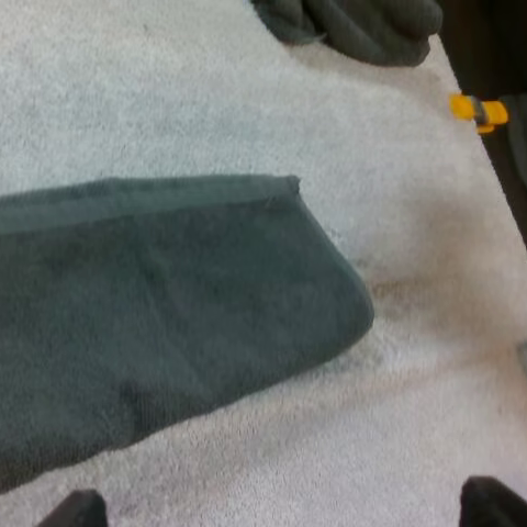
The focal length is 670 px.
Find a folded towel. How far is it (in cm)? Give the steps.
Position in the image: (112, 318)
Opposite edges: (60, 188), (152, 433)
Apparent size = √((152 − 60)² + (433 − 188)²) = 262 px
Physical size ≈ 13.8 cm
Distance from the camera = focal length × physical size ÷ apparent size = 670 × 13.8 ÷ 262 = 35.3 cm
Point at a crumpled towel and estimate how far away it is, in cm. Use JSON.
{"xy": [352, 22], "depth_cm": 57.2}
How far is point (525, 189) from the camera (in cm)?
125.3
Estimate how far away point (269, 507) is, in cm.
37.0
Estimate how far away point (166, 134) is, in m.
0.419
